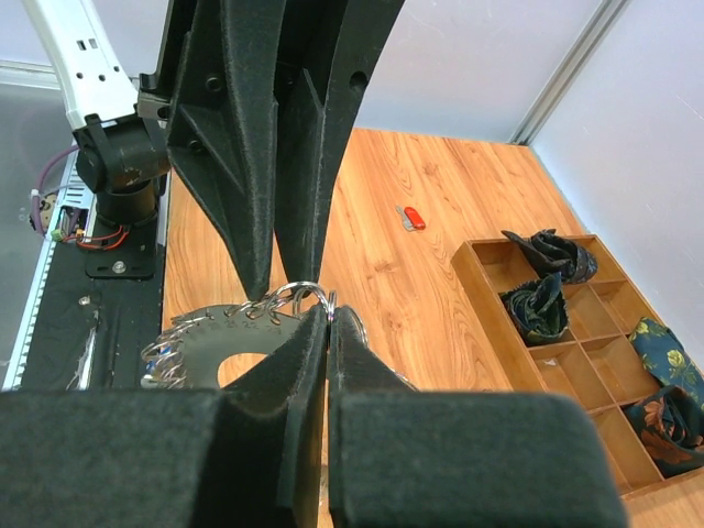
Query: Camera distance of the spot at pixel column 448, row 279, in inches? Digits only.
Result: 24.3
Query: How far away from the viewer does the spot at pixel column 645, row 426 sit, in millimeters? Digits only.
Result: 470
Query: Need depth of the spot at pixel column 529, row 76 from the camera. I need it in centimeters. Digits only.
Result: 84.7
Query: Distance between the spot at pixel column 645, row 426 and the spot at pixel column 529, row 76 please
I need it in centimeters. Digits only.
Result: 66.9
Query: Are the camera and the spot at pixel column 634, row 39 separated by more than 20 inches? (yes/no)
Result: Yes.
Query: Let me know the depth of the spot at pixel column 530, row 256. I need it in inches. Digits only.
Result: 23.1
